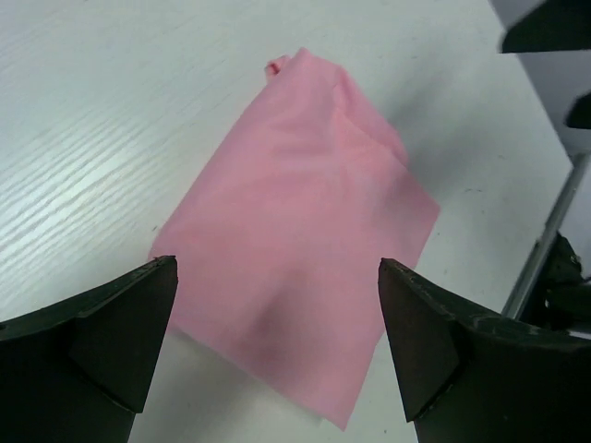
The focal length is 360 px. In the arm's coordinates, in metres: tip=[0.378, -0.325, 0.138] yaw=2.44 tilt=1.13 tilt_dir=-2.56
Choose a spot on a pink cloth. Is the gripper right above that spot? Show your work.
Pink cloth: pixel (307, 196)
Where the gripper would land: (194, 273)
Offset right in the picture: about 0.082 m
Offset up in the picture: about 0.061 m
Picture right, in the arm's axes = (cos(yaw), sin(yaw)) = (cos(2.44), sin(2.44)) = (-0.764, 0.645)
Picture up, in the arm's axes = (-sin(yaw), cos(yaw)) = (-0.645, -0.764)
Move = offset right * picture right + offset up * picture up = 0.082 * (-0.764, 0.645) + 0.061 * (-0.645, -0.764) = (-0.102, 0.006) m
New position = tip + move = (0.378, -0.325) + (-0.102, 0.006) = (0.276, -0.319) m
Length of the move = sqrt((-0.102)^2 + 0.006^2) = 0.102 m
Lined up (within 0.02 m)? 0.102 >= 0.02, so no
